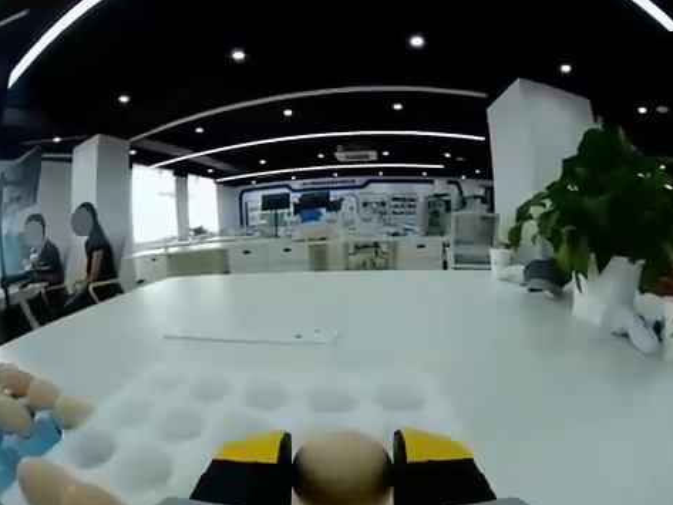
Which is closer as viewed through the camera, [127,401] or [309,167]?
[127,401]

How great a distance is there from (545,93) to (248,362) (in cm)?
386.8

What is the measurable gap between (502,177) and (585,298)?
11.562ft

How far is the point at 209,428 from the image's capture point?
172mm

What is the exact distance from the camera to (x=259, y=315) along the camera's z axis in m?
0.558

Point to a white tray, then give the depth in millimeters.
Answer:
[309, 403], 209 millimeters

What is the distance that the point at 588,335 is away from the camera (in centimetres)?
35.2

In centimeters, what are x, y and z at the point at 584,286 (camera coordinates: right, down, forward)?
(45.9, 4.5, 41.7)

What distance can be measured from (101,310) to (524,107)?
3755mm

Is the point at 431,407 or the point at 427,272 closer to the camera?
the point at 431,407

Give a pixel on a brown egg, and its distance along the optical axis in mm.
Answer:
[342,475], 77 mm

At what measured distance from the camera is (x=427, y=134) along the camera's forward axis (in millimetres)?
5125

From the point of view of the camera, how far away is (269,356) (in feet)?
1.225

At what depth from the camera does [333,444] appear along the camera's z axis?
88mm

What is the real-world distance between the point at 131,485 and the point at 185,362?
0.266 meters

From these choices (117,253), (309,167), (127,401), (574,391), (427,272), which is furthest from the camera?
(309,167)

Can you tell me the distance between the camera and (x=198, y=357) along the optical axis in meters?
0.369

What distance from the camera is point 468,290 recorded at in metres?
0.668

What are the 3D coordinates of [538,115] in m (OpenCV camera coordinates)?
(2.192, -1.611, 2.536)
